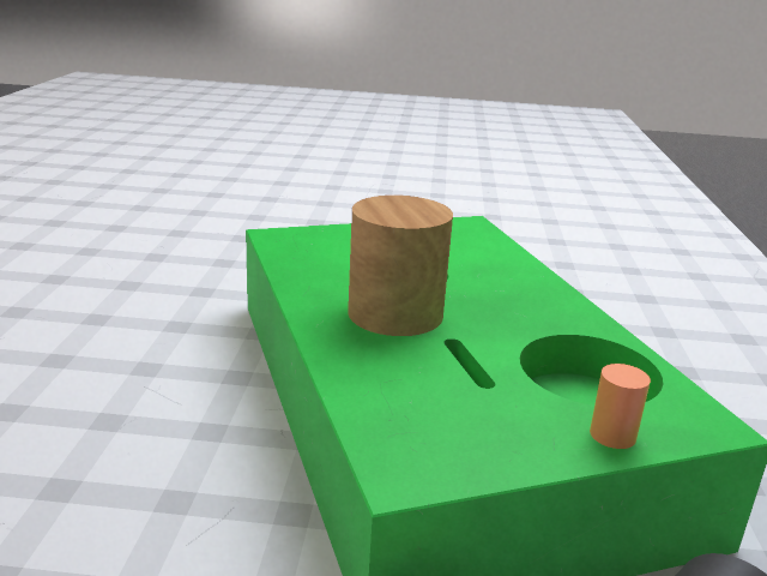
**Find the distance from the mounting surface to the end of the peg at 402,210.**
4.1 cm

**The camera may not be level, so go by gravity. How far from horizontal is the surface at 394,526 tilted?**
90°

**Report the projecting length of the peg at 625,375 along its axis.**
2.0 cm

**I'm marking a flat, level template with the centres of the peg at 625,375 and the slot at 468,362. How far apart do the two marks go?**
5.5 cm

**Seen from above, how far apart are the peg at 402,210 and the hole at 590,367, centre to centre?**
7.5 cm

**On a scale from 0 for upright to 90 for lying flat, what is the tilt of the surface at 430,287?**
0°

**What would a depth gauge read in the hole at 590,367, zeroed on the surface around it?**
1.7 cm

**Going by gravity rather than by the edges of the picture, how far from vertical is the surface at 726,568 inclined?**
75°

